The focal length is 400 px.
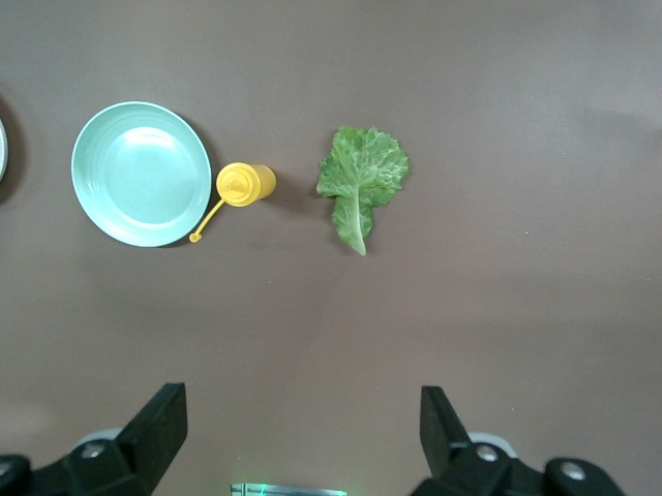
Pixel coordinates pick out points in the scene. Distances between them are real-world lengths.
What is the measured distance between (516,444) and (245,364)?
17.92 inches

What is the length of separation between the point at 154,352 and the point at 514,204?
0.59 meters

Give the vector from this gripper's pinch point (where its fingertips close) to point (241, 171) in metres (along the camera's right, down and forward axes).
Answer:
(-0.087, -0.143, 0.261)

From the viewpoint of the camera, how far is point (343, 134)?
544 millimetres

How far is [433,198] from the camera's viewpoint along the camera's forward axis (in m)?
0.57

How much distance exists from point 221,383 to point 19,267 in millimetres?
363

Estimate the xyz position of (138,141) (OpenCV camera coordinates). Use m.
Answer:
(-0.277, -0.154, 0.563)

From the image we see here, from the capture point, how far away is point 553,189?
1.832ft

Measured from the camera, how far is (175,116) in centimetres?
53.6

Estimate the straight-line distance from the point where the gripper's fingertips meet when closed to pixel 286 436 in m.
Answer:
0.55

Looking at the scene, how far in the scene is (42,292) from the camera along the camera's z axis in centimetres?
62.3

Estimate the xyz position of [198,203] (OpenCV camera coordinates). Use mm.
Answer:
(-192, -66, 567)

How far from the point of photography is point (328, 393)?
636 mm

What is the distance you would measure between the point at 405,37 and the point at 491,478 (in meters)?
0.55

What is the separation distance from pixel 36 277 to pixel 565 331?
2.679 ft

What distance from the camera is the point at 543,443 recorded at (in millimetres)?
638

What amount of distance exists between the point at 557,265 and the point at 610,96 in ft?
0.78

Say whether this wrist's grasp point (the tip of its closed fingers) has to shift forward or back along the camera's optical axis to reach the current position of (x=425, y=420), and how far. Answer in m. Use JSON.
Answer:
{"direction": "back", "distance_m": 0.023}

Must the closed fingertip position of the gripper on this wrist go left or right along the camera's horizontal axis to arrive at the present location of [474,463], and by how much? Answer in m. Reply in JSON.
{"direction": "right", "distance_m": 0.046}

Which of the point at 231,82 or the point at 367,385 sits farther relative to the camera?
the point at 367,385

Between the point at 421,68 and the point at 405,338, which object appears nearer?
the point at 421,68

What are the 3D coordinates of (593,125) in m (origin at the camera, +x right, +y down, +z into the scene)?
(0.353, -0.169, 0.539)

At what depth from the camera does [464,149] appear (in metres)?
0.55

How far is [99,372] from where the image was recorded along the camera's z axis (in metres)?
0.65

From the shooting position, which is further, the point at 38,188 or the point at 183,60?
the point at 38,188
